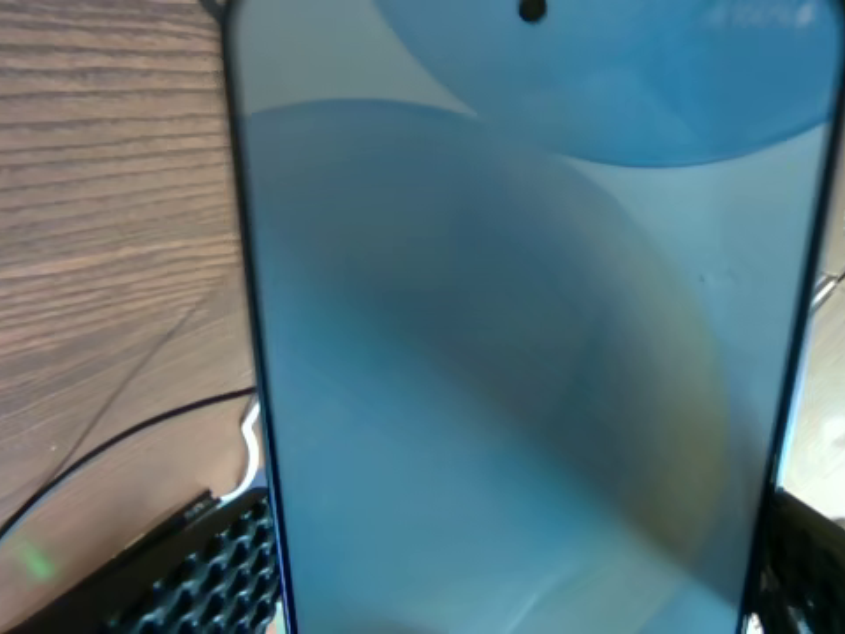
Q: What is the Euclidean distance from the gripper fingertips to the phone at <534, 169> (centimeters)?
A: About 5.8 centimeters
